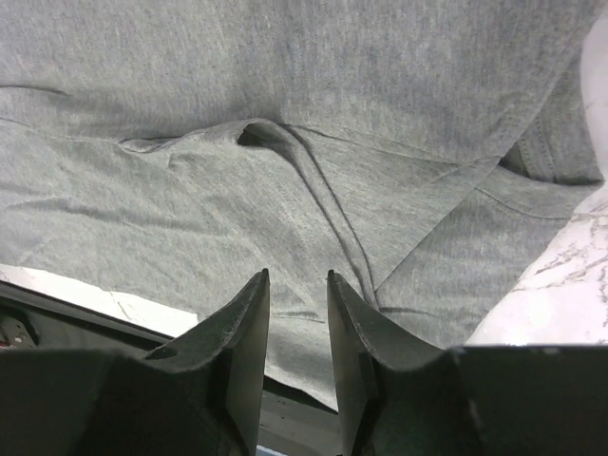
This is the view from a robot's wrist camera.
Input: Give an estimate of the distance between the point at (304,158) and the point at (532,231). In centimeters, please.
Output: Approx. 12.9 cm
Input: Which is nearest the camera out of the point at (198,142) and the point at (578,54)?
Output: The point at (578,54)
Input: does the point at (488,44) exceed 9 cm in distance from the camera
Output: Yes
Input: In the actual world, the point at (488,44) is how far from the point at (198,142)? In centimeters, please.
Output: Approx. 16.0 cm
